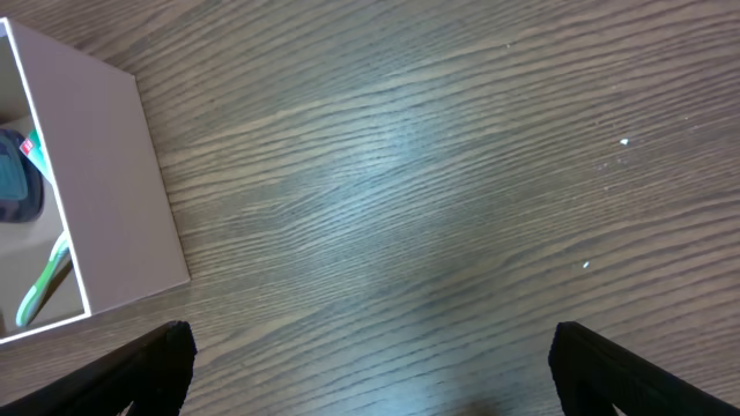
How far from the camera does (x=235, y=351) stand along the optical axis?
1.033 feet

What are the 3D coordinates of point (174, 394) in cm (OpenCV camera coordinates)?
(-4.5, 4.4, 8.7)

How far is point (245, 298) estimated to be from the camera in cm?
31.4

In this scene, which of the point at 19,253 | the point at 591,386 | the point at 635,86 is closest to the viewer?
the point at 591,386

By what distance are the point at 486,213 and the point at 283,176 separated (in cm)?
16.5

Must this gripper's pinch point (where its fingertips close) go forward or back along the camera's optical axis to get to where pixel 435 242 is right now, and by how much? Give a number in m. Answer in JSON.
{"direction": "forward", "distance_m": 0.201}

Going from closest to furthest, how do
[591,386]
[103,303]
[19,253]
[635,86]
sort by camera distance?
[591,386]
[103,303]
[635,86]
[19,253]

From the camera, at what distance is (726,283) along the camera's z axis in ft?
0.897

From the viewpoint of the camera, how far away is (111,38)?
1.071 ft

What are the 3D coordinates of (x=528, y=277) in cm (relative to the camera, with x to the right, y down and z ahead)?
(12.5, 5.5, 28.9)

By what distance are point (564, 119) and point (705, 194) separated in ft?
0.378

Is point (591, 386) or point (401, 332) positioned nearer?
point (591, 386)

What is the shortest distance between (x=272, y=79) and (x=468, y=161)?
0.174 meters

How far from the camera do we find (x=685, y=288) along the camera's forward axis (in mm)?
277

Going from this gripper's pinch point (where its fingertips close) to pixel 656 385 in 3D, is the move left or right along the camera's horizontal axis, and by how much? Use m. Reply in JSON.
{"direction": "right", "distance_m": 0.048}

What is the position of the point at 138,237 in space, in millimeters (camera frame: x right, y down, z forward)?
(-166, 23, 270)

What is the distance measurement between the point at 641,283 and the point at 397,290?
0.603 ft

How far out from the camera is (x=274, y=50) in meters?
0.310

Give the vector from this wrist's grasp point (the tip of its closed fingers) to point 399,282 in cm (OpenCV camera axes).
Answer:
(2.6, 2.6, 20.5)

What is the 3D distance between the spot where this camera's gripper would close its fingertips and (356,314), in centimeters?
21.5

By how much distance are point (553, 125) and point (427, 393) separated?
23.2 cm

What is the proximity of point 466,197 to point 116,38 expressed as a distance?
0.331m

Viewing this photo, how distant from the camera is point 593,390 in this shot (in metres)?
0.078

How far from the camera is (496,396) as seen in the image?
0.292 metres

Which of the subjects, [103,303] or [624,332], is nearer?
[103,303]

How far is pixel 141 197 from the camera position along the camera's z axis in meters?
0.288

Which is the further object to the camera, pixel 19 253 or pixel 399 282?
pixel 19 253
